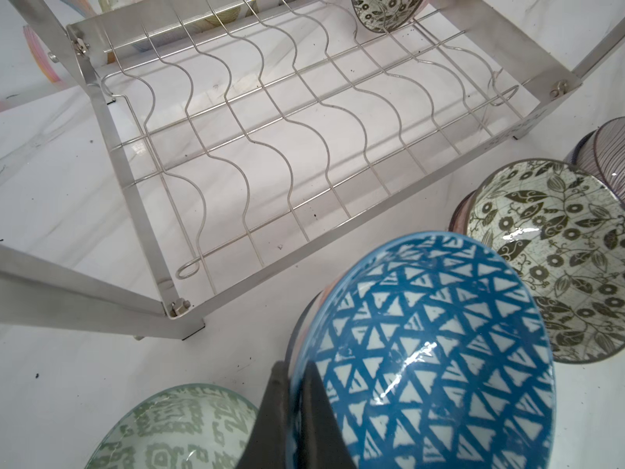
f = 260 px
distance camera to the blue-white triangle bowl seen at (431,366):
5.7 inches
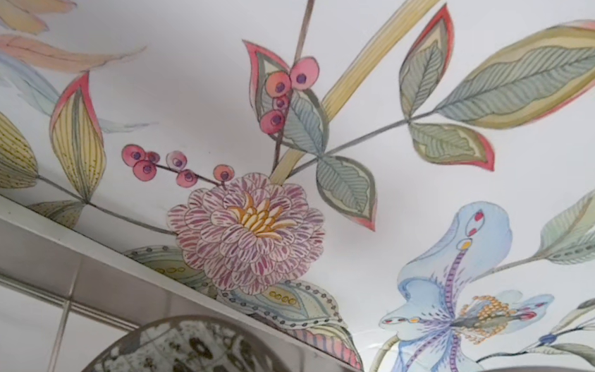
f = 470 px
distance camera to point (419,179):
9.8 inches
